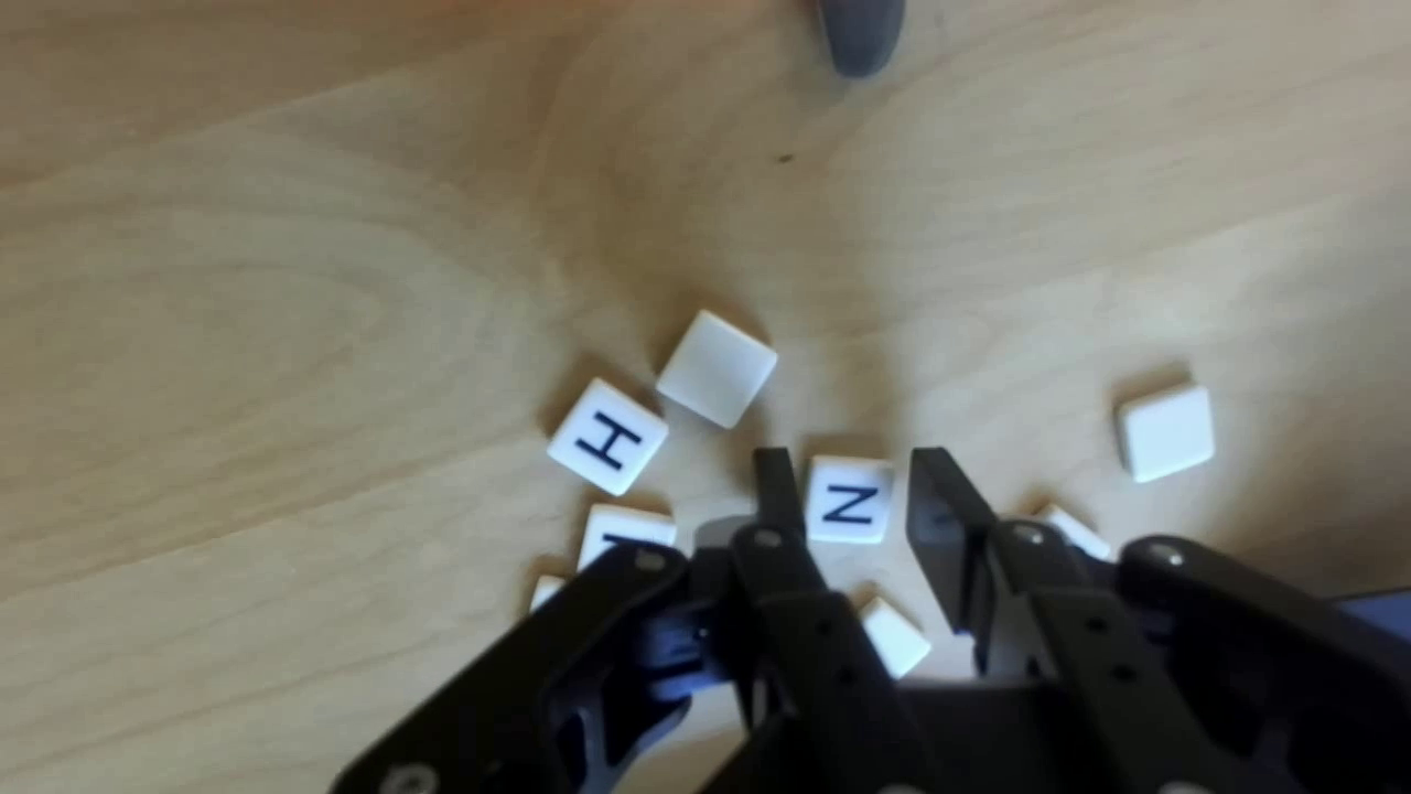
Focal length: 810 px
How far do you reckon the plain tile at [718, 368] is from the table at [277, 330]?
A: 163 mm
B: 85 mm

B: 85 mm

what depth is the plain tile at
A: 161 mm
B: 285 mm

A: 161 mm

Looking at the plain tile, how wide is it?
A: 41 mm
B: 87 mm
C: 19 mm
D: 185 mm

C: 19 mm

How far from the camera would you say the table is?
A: 155 mm
B: 297 mm
C: 1097 mm
D: 571 mm

A: 155 mm

